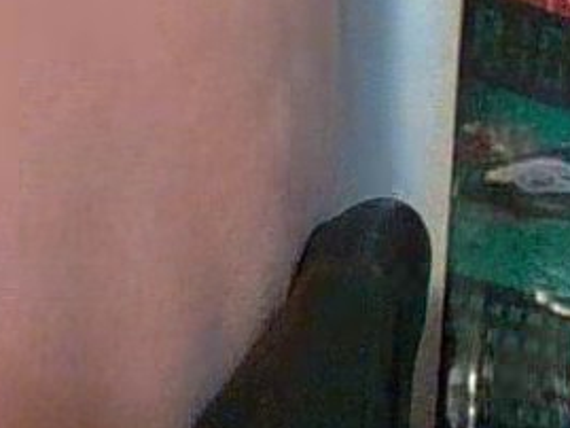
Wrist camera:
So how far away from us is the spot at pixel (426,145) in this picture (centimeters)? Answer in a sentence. Seen from the camera, the spot at pixel (426,145) lies at a depth of 12.5 centimeters.
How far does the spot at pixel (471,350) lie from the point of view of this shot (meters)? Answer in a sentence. In this image, the depth of the spot at pixel (471,350) is roughly 0.113 meters.
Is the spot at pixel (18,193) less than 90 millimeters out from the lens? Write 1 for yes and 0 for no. 1
